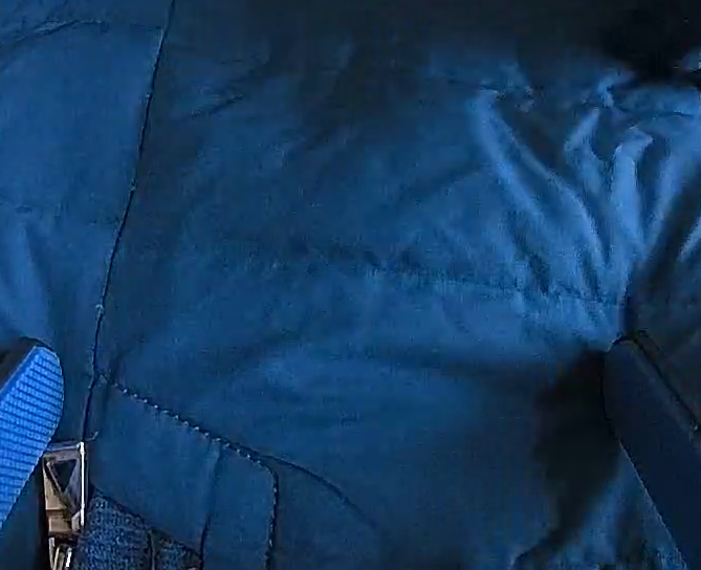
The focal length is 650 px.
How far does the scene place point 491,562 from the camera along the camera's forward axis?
9.3cm

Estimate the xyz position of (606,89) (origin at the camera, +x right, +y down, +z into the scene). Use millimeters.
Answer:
(61, -44, 139)

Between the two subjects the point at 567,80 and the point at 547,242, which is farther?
the point at 567,80

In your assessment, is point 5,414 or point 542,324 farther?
point 542,324

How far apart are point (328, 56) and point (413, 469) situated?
0.093 metres

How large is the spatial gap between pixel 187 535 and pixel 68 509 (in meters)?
0.021

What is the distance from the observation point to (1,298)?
11.3 centimetres

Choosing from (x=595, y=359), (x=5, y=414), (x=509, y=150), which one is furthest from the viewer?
(x=509, y=150)

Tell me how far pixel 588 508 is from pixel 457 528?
0.022 meters

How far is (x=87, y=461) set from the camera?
0.102m

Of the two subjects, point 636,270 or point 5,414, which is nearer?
point 5,414

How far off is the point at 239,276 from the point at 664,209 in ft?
0.284

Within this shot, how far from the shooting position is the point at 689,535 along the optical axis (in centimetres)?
7.9

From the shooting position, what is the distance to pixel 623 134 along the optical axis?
13.2 cm

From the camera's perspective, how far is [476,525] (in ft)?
0.315

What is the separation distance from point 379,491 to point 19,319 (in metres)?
0.072

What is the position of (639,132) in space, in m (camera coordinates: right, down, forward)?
(0.065, -0.032, 0.133)

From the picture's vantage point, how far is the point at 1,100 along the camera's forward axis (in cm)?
13.1

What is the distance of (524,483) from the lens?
3.90 inches

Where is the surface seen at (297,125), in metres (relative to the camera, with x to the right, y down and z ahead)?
(-0.011, -0.033, 0.132)

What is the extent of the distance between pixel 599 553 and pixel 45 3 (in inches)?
6.84

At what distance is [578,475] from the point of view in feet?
0.327

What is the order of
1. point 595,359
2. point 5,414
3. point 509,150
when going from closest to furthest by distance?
point 5,414 < point 595,359 < point 509,150
